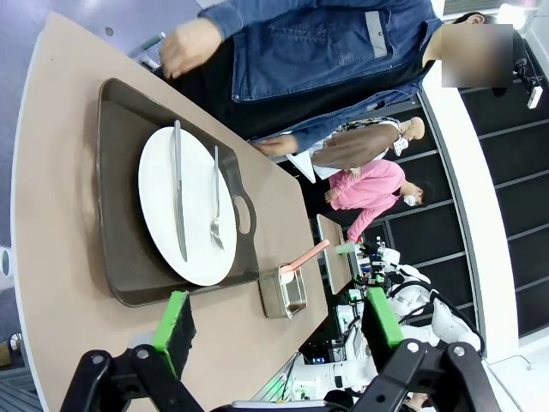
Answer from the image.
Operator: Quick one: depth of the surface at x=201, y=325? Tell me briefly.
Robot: Around 446 millimetres.
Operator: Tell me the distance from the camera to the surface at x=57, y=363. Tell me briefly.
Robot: Around 212 millimetres.
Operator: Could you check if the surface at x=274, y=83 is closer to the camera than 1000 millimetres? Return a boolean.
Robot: true
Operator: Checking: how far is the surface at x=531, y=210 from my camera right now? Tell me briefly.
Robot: That's 3335 millimetres.
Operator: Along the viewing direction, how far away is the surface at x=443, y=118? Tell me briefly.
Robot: 3927 millimetres, roughly.
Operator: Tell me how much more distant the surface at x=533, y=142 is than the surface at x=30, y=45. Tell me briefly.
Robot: The surface at x=533, y=142 sits 2374 millimetres further back.
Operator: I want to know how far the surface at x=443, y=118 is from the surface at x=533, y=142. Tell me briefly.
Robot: roughly 1499 millimetres
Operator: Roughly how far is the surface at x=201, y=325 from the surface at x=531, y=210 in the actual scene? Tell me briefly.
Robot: Just about 4735 millimetres.
